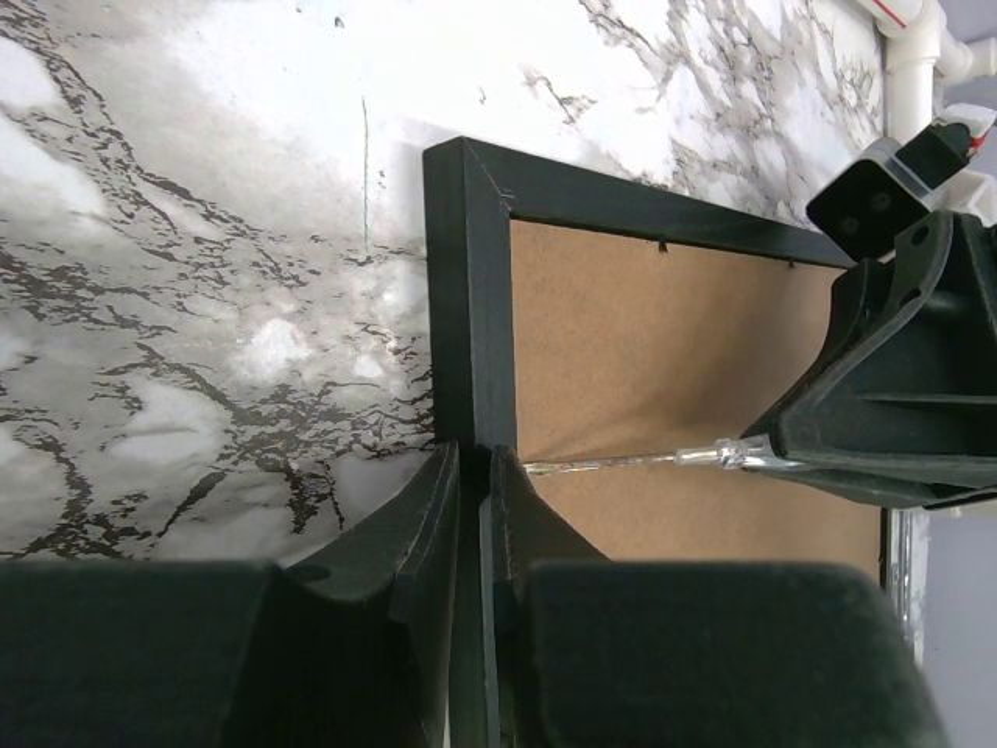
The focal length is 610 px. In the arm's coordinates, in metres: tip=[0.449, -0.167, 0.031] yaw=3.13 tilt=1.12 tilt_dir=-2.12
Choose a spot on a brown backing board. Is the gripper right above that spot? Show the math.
Brown backing board: at (651, 351)
Going straight down, the gripper lands at: (474, 458)
Gap right in the image ~ 0.086 m
Gap up in the image ~ 0.030 m
Image right, in the arm's axes = (cos(yaw), sin(yaw)) = (cos(3.13), sin(3.13)) = (-1.000, 0.012)
Image up, in the arm's axes = (-sin(yaw), cos(yaw)) = (-0.012, -1.000)
Move = gap right * image right + gap up * image up = 0.086 * (-1.000, 0.012) + 0.030 * (-0.012, -1.000) = (-0.086, -0.029) m
Target = tip + move = (0.449, -0.167) + (-0.086, -0.029) = (0.363, -0.196) m
Length of the move = sqrt((-0.086)**2 + (-0.029)**2) = 0.091 m
Lined up (within 0.02 m)? 0.091 >= 0.02, so no
